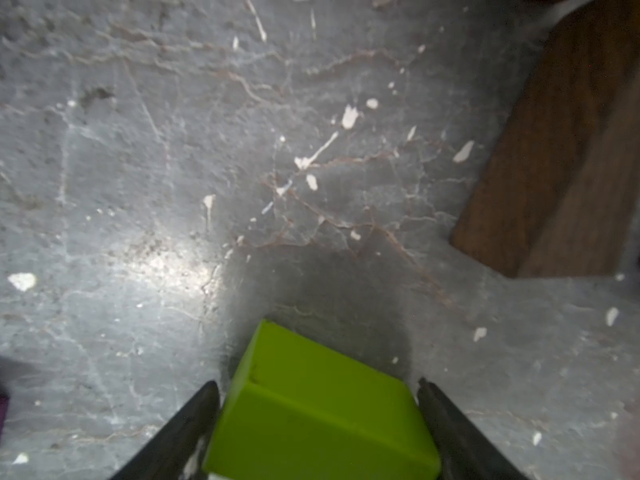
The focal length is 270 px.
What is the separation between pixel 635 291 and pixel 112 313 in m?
0.184

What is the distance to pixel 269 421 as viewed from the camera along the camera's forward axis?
0.068 meters

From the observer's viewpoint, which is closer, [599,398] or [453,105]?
[453,105]

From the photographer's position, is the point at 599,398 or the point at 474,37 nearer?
the point at 474,37

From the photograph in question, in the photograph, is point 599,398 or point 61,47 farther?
point 599,398

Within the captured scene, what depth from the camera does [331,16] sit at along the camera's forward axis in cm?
7.1

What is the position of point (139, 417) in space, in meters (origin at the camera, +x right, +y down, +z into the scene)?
(-0.067, 0.062, 0.101)

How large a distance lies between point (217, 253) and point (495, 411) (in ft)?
0.401

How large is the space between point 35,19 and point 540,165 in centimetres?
13.0

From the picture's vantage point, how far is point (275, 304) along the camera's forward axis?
3.59 inches

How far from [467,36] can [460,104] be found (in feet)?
0.052

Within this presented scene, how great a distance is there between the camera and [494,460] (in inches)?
2.36

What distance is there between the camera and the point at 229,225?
3.30 inches

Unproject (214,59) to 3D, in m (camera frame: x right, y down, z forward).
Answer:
(-0.028, -0.045, 0.072)

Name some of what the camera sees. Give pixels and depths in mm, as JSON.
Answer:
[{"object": "floor", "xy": [171, 266], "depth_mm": 87}, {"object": "green block", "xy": [320, 415], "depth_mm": 69}]

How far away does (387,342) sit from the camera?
9.7cm

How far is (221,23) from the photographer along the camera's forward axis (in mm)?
70

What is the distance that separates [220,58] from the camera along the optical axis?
0.237ft
